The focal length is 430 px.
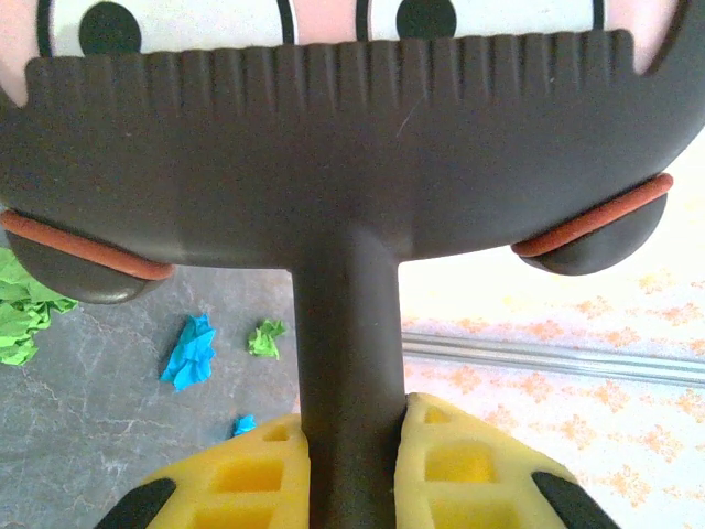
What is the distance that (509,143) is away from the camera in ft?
0.22

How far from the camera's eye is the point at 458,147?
2.64 inches

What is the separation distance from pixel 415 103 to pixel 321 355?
4.5 cm

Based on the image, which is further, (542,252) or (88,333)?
(88,333)

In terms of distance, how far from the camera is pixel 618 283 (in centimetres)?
65.1

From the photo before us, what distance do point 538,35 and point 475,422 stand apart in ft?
0.21

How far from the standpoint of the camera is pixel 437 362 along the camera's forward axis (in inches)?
32.52

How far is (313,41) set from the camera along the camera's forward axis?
0.07 metres

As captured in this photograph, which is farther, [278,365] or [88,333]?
[278,365]

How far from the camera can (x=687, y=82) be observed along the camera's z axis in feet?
0.21

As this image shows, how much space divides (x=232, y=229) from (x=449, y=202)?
0.04 meters

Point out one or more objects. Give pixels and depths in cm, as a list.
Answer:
- brush [353, 165]: 6.8 cm

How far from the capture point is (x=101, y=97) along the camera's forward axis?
6.2cm

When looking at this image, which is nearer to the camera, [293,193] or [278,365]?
[293,193]

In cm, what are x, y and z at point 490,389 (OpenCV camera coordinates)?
(25.8, 22.3, 77.6)

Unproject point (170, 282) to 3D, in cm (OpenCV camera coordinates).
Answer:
(-15.1, 1.5, 36.9)

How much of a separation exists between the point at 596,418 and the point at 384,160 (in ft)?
2.66

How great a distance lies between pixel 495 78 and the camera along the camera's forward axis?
6.3 centimetres
